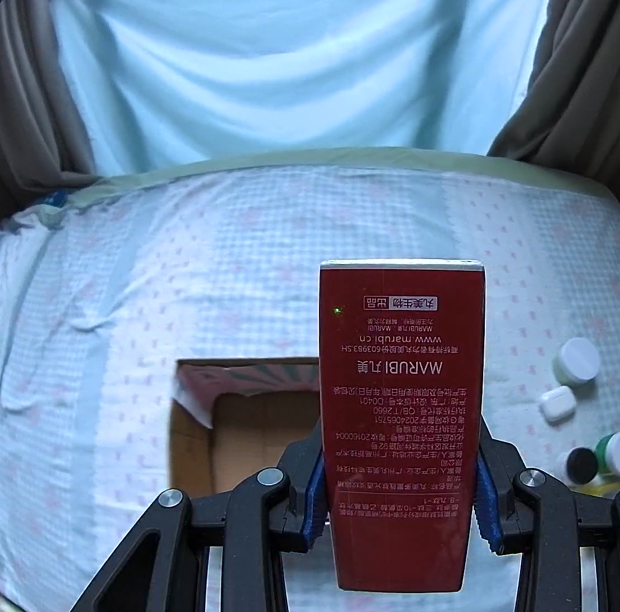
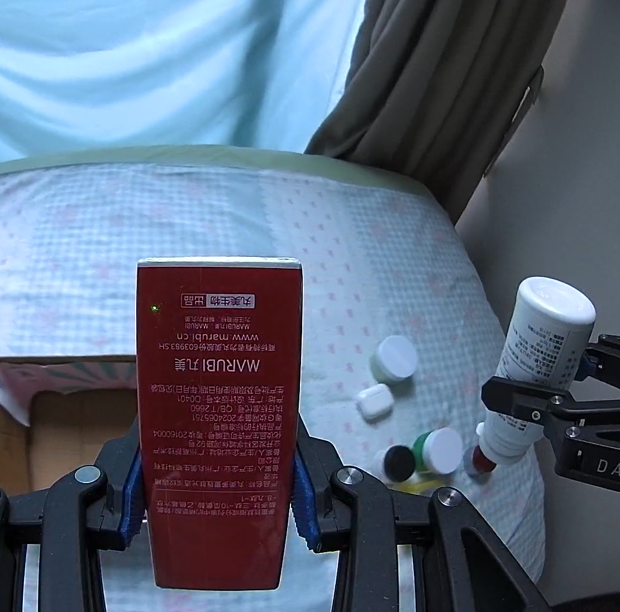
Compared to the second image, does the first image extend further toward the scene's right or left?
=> Left.
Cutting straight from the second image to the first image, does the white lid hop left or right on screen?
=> Right.
